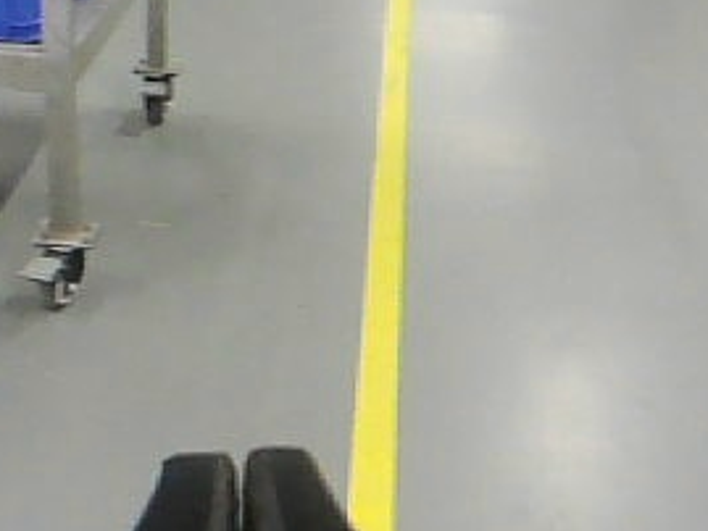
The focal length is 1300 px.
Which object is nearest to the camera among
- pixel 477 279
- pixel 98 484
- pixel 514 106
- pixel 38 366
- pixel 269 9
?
pixel 98 484

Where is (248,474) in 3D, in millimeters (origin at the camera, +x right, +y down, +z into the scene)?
(-9, 18, 115)

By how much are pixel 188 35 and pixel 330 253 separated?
113.6cm

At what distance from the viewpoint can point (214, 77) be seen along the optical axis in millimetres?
2859

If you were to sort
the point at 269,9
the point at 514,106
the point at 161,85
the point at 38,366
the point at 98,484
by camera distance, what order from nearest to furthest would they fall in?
the point at 98,484 → the point at 38,366 → the point at 161,85 → the point at 514,106 → the point at 269,9

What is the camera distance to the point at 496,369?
1.90m

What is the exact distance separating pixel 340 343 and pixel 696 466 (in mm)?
515

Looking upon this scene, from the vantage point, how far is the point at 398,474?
1666mm

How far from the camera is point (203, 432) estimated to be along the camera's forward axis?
1710mm

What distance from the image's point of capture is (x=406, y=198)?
238.8cm

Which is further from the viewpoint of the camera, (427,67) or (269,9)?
(269,9)

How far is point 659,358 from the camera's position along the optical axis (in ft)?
6.44

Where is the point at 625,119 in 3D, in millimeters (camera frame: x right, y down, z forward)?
(564, -308, 2785)

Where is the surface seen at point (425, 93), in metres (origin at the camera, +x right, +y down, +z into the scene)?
(0.155, -0.377, 2.854)

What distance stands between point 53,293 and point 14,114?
80.7 cm

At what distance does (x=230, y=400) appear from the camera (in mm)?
1775

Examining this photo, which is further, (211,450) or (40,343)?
(40,343)

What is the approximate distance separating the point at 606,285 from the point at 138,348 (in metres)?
0.77

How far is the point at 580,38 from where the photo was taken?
3228 mm

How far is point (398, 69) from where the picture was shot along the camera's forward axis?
9.762 ft

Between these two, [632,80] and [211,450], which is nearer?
[211,450]

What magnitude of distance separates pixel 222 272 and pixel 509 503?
0.67m

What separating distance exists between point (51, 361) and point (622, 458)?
31.02 inches
